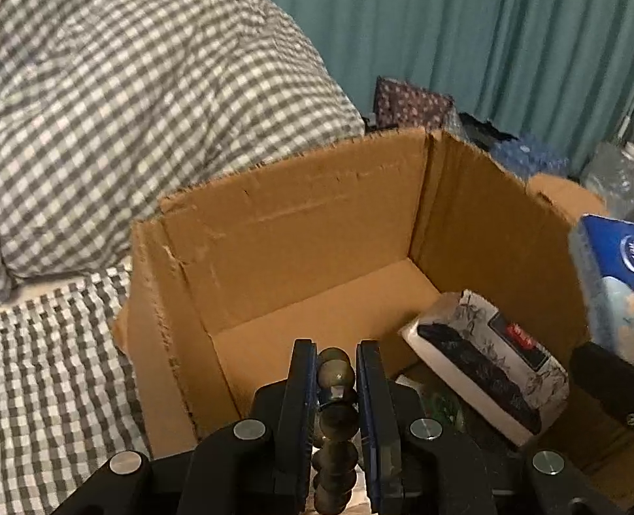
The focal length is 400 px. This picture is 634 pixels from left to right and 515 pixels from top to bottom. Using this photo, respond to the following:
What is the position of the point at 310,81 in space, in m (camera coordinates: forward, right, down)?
(0.466, -0.010, -0.218)

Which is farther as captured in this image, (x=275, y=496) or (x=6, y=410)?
(x=6, y=410)

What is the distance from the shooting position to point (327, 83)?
0.521 meters

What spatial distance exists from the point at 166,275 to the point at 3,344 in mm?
255

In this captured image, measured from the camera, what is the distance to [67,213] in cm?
31.6

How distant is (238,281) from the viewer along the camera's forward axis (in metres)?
0.315

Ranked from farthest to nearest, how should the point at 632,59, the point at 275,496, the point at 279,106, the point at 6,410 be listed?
the point at 632,59, the point at 279,106, the point at 6,410, the point at 275,496

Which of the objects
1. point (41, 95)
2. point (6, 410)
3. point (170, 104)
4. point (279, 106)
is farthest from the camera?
point (279, 106)

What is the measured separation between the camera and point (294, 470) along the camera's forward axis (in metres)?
0.069

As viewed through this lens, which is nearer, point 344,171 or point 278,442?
point 278,442

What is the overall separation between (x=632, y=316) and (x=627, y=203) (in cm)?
155.0

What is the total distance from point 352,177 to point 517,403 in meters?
0.199

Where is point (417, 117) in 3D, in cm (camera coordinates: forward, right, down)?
(174.1, 46.2, -64.6)

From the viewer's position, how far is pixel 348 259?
359 millimetres

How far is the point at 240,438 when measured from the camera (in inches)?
2.94

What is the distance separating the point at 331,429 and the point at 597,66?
206.2 centimetres

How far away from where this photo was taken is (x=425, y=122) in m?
1.764

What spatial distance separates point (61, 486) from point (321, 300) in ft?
0.932

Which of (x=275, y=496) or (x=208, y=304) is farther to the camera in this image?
(x=208, y=304)

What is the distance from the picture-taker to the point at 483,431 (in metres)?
0.226

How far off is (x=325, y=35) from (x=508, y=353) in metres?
1.527

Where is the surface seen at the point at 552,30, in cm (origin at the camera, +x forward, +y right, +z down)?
(149.6, 114.6, -111.5)

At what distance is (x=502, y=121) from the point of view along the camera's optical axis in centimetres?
199.2
